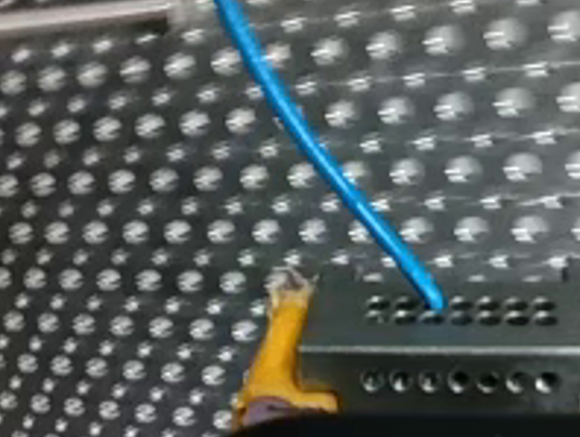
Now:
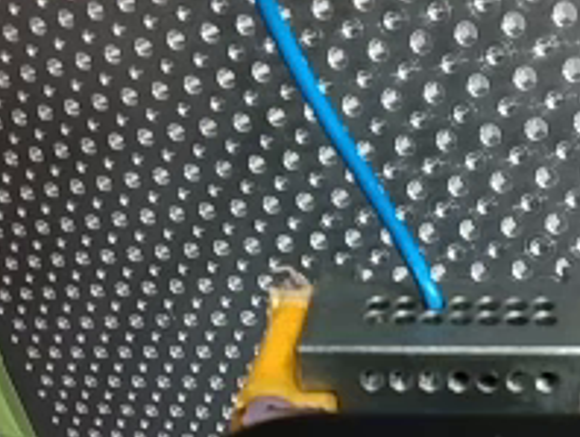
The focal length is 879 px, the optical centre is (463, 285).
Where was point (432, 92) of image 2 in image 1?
[179, 231]
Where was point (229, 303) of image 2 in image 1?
out of view
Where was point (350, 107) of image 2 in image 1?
[97, 233]
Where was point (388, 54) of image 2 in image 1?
[135, 187]
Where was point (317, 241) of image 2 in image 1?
[63, 366]
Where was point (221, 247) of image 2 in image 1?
out of view
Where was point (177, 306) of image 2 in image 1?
out of view
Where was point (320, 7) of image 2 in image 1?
[71, 129]
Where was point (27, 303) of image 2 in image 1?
out of view
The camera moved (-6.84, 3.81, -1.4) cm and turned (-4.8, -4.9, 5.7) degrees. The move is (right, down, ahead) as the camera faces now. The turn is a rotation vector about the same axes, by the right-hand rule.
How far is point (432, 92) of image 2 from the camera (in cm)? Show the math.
Same point in image 1: (179, 231)
Lens distortion: small
Corrected for the turn = (179, 231) rotated by (4.8, 4.9, -5.7) degrees = (251, 183)
Disparity in x = 251 - 432 = -181 px
Pixels from centre = 251 - 463 = -212 px
Depth = (focal length * move right - pixels from centre * move ahead) / disparity = (879 * (-6.84) - (-212) * (-1.4)) / (-181) = (-6012.36 - 296.8) / (-181) = -6309.16 / (-181) = 34.9 cm
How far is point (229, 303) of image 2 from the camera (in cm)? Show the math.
Same point in image 1: out of view, so can't triangulate
Depth by eye ≈ 45.7 cm
